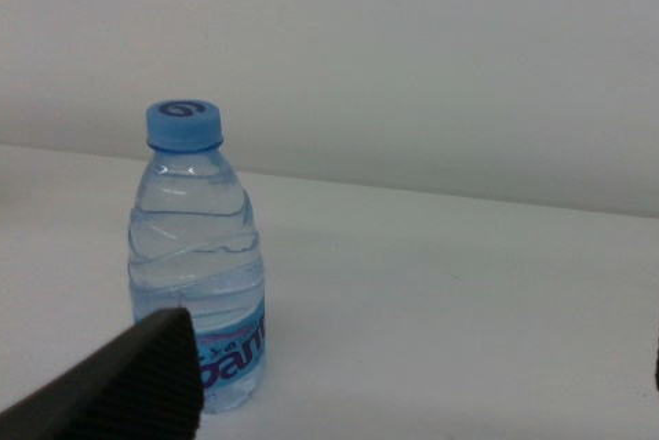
Suppose someone nudged the blue cap at (184, 128) closer to the gripper. In the camera's view, would it shift right or left?

Right

If the gripper moves left in the camera's view, relative to the blue cap at (184, 128) is it heading away from it or toward it?

Toward it

